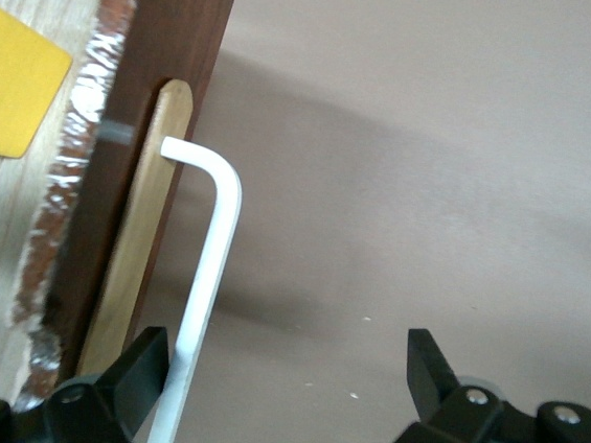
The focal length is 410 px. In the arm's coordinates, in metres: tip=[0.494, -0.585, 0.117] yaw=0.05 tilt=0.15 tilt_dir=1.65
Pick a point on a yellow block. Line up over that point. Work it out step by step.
Yellow block: pixel (21, 67)
Where the gripper would land: (300, 295)
Offset right in the image ≈ -0.118 m
Offset up in the image ≈ 0.123 m
Image right, in the arm's axes = (cos(yaw), sin(yaw)) = (cos(0.05), sin(0.05)) = (0.999, 0.050)
Image up, in the arm's axes = (-sin(yaw), cos(yaw)) = (-0.050, 0.999)
Move = offset right * image right + offset up * image up = -0.118 * (0.999, 0.050) + 0.123 * (-0.050, 0.999) = (-0.124, 0.117) m
New position = tip + move = (0.494, -0.585) + (-0.124, 0.117) = (0.370, -0.468) m
Distance to move = sqrt((-0.124)^2 + 0.117^2) = 0.170 m
Lined up to begin with (within 0.02 m)? 0.170 >= 0.02, so no
